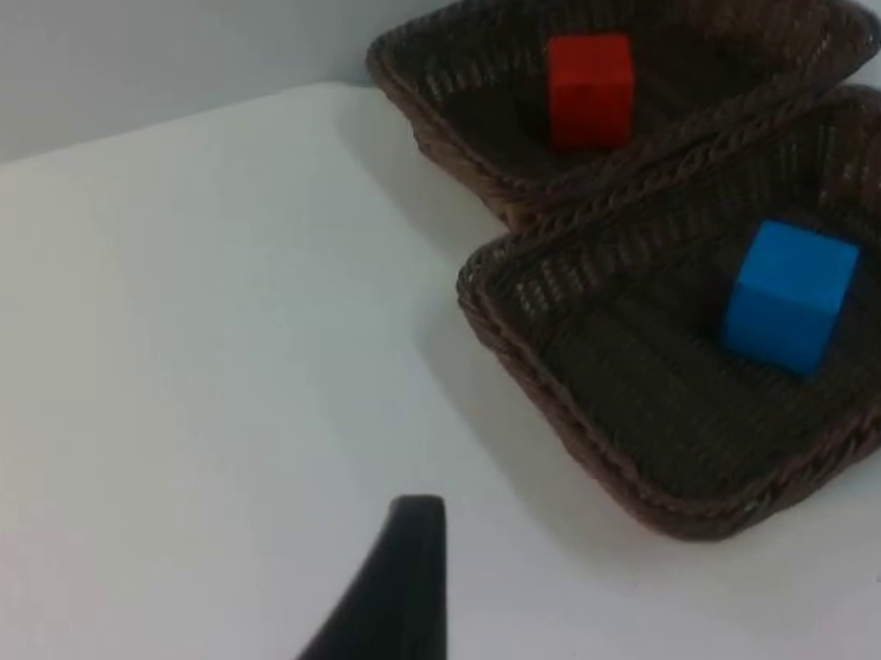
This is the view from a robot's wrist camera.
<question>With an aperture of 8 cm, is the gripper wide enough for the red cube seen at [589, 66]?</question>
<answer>Yep</answer>
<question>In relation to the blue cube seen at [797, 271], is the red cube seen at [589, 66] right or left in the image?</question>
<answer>Left</answer>
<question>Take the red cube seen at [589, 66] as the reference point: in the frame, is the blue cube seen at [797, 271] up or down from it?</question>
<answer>Down</answer>
